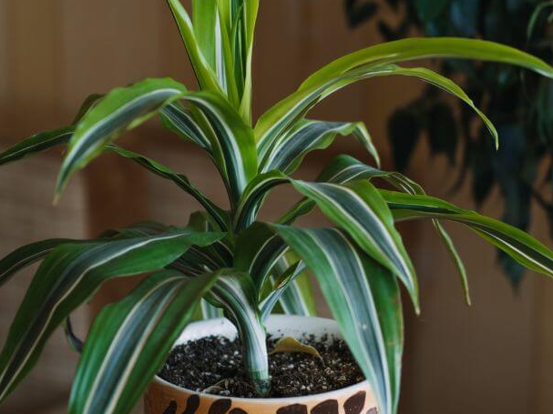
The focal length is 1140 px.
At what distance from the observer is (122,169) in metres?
1.76

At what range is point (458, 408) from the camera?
6.14ft

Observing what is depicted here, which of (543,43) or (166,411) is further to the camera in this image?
(543,43)

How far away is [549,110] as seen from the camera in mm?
1186

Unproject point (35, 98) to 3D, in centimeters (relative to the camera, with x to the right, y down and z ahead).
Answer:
(-42, -19, 195)

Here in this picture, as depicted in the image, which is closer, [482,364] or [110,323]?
[110,323]

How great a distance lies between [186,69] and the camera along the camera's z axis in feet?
6.09

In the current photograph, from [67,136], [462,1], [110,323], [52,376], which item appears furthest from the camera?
[52,376]

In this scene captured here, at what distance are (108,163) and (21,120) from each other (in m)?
0.24

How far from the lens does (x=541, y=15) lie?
125cm

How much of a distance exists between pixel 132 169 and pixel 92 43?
270 mm

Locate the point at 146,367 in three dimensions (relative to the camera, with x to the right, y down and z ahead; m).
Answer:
(-0.07, 0.09, 0.65)

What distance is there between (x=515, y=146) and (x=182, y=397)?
687mm

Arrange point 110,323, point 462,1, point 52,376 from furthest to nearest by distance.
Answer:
point 52,376
point 462,1
point 110,323

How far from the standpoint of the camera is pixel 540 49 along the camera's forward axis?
1.25m

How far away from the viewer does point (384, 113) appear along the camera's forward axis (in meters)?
1.79

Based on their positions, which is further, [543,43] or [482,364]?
[482,364]

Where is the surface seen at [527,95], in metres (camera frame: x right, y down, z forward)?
(0.26, -0.12, 1.19)

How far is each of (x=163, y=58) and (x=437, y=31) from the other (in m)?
0.70

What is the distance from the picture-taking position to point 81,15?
6.22 feet

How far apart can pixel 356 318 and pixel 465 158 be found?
2.47ft

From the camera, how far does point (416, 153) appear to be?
1.78 m

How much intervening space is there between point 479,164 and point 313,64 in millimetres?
515
